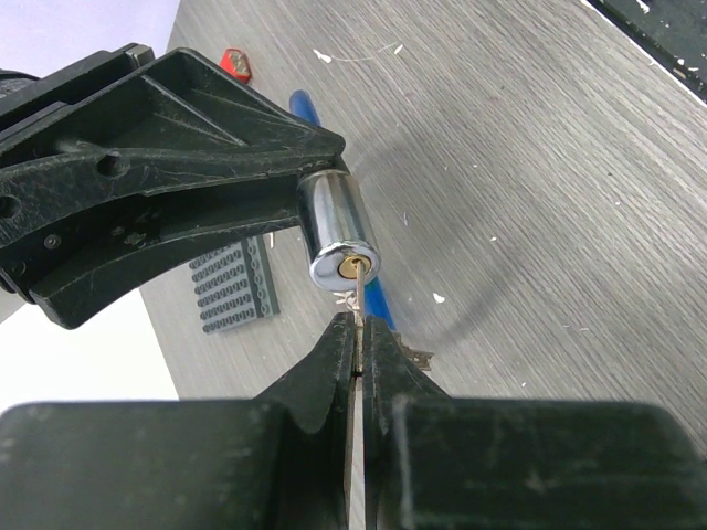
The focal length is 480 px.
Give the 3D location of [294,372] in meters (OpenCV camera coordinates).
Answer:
(-0.012, 0.022, 0.096)

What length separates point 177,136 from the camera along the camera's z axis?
0.594 ft

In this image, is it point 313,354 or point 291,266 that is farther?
point 291,266

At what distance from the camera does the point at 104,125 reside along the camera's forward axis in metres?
0.173

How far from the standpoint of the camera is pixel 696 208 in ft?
0.735

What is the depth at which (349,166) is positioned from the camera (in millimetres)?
401

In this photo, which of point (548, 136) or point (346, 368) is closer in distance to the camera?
point (346, 368)

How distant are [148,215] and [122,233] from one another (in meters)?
0.012

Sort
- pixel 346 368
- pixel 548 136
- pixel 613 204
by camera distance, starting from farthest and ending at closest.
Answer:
pixel 548 136
pixel 613 204
pixel 346 368

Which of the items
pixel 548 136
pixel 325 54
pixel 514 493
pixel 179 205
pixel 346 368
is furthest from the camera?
pixel 325 54

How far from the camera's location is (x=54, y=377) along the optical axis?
2.302 ft

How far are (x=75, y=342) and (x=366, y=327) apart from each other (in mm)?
761

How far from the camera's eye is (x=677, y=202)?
229 mm

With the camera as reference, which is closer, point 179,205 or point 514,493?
point 514,493

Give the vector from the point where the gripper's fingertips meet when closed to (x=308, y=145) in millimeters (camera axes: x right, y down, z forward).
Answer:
(-17, -63, 30)

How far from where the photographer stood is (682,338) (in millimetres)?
233

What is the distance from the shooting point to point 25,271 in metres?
0.172

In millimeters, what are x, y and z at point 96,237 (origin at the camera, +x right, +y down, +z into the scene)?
(-101, -11, 190)

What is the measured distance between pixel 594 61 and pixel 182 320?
61.0 centimetres

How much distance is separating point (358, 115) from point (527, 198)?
16.4 cm

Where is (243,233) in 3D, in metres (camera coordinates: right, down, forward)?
(-0.045, -0.013, 0.196)

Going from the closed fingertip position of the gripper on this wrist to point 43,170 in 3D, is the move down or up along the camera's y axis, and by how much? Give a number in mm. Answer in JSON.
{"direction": "up", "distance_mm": 48}

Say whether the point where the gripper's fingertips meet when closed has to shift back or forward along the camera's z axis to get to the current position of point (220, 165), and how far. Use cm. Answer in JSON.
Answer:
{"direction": "forward", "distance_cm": 2.0}

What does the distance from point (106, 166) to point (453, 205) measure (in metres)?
0.227

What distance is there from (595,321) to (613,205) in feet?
0.213

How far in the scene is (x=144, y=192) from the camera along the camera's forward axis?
0.169m

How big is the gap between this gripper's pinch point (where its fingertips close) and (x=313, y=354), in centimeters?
4.3
